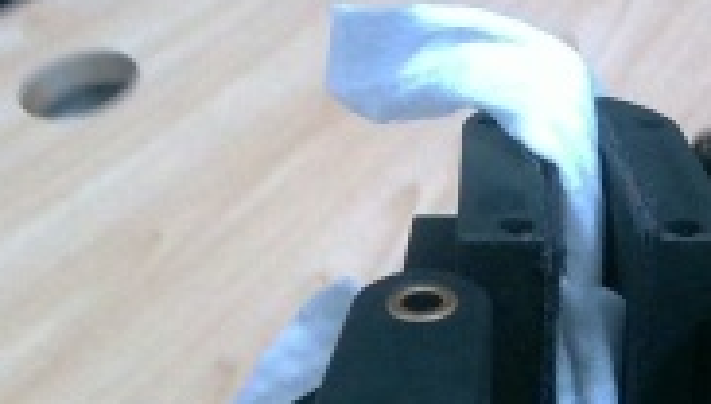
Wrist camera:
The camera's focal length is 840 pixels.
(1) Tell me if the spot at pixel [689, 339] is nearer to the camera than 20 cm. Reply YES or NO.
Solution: YES
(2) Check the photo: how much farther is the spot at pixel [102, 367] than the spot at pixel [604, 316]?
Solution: by 19.2 cm
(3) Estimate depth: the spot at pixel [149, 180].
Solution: Maybe 33.4 cm.
